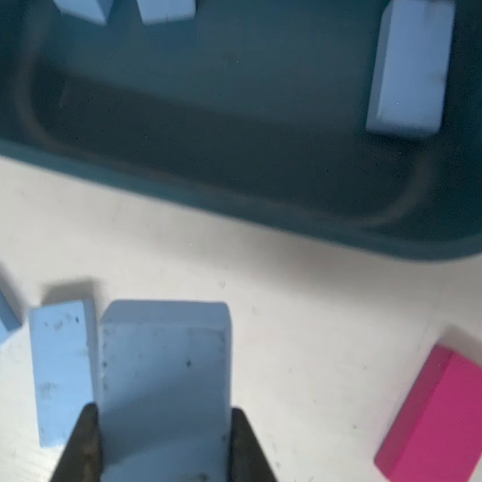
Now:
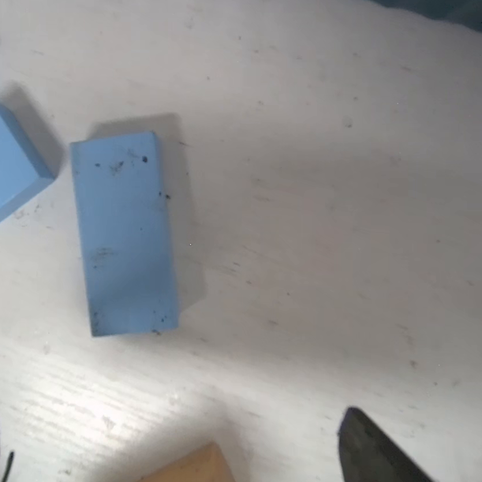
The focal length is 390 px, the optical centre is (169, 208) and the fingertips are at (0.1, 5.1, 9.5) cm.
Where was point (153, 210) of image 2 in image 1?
[82, 356]
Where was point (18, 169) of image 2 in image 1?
out of view
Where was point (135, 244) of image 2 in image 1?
[69, 380]
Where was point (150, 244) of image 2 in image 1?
[79, 380]
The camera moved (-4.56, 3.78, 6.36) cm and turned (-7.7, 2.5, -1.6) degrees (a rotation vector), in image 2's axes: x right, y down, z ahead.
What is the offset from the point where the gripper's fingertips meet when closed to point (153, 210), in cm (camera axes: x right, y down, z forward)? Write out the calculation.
Match in image 1: (82, 356)
Lens distortion: small
Without the rotation = (82, 356) rotated by (7.7, -2.5, 1.6) degrees = (65, 297)
Shift in x = 65 - 153 = -88 px
Pixels from centre = 65 - 169 = -104 px
Depth = (focal length * move right - pixels from centre * move ahead) / shift = (390 * (-4.56) - (-104) * 6.36) / (-88) = (-1778.4 - (-661.44)) / (-88) = -1116.96 / (-88) = 12.7 cm
Right of the camera = (x - centre x) * depth / focal length = (153 - 169) * 12.7 / 390 = -0.5 cm
Down from the camera = (y - centre y) * depth / focal length = (210 - 208) * 12.7 / 390 = 0.1 cm
Offset = (right, down, depth) - fingertips = (-0.5, 0.1, 12.7) - (0.1, 5.1, 9.5) = (-0.6, -5.0, 3.2) cm
Between the fingers? no
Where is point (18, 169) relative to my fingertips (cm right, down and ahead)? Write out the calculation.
Match in image 1: out of view, so can't triangulate
Depth by eye ≈ 12.7 cm
Right of the camera = (x - centre x) * depth / focal length = (18 - 169) * 12.7 / 390 = -4.9 cm
Down from the camera = (y - centre y) * depth / focal length = (169 - 208) * 12.7 / 390 = -1.3 cm
Offset = (right, down, depth) - fingertips = (-4.9, -1.3, 12.7) - (0.1, 5.1, 9.5) = (-5.0, -6.4, 3.2) cm
Between the fingers? no
